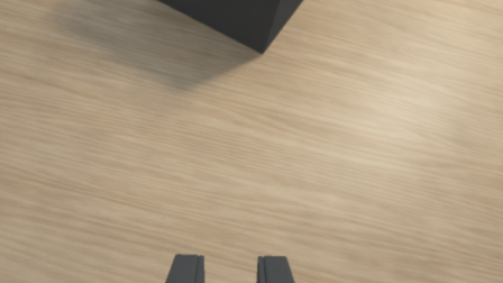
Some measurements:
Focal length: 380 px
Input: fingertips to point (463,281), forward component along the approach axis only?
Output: 52 millimeters.
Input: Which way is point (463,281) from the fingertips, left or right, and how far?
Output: 120 millimeters right.
